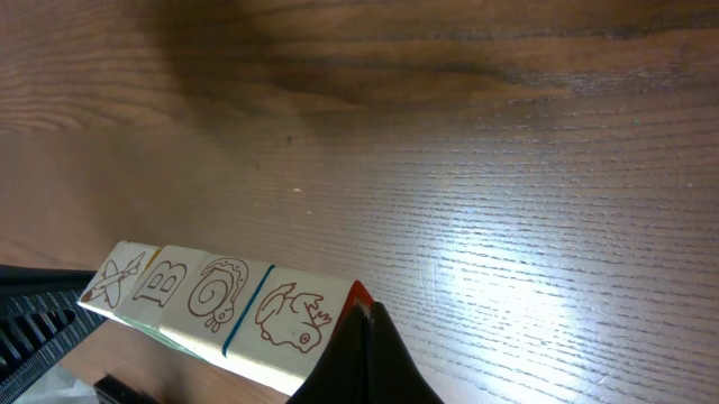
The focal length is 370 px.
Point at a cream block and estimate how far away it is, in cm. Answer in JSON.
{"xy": [128, 259], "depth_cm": 14.7}
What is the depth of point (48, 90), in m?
0.40
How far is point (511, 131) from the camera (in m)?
0.17
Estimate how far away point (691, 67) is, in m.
0.13
